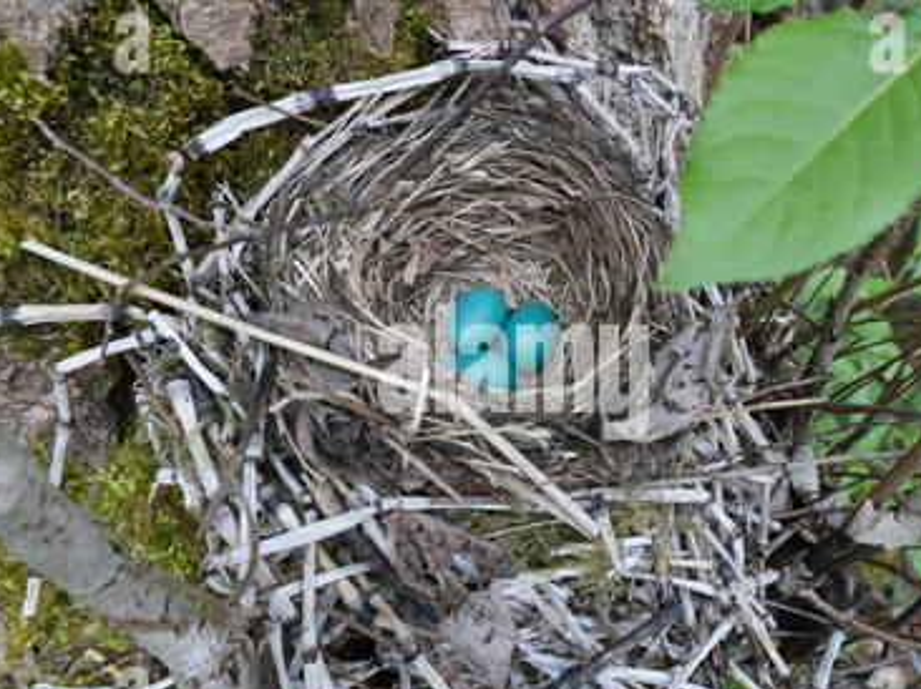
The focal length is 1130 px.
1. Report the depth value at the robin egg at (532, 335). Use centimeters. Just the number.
49.8
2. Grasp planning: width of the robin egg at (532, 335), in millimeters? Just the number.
21
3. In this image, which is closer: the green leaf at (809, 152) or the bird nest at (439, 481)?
green leaf
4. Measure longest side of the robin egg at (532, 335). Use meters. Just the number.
0.031
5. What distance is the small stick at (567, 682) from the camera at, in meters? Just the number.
0.384
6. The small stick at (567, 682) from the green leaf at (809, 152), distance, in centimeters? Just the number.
20.6
